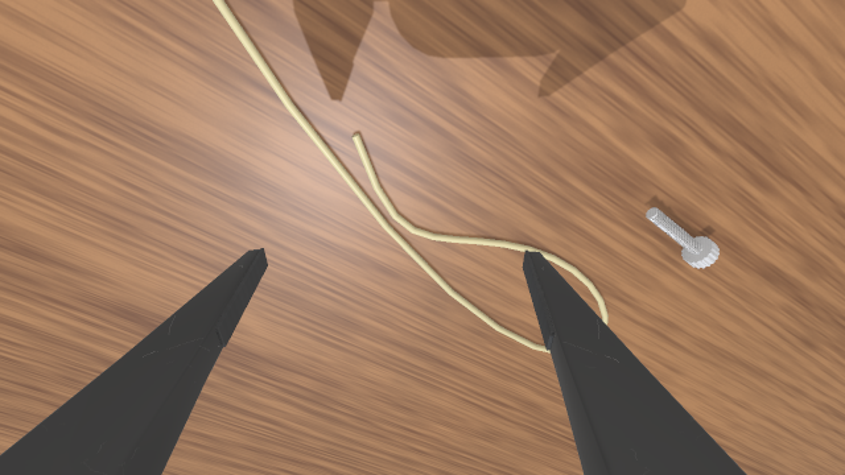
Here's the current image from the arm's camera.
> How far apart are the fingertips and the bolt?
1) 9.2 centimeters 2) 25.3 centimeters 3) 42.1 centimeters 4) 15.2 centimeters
4
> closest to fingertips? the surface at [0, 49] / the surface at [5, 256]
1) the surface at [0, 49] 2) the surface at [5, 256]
1
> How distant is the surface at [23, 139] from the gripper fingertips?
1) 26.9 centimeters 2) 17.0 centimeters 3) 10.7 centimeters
2
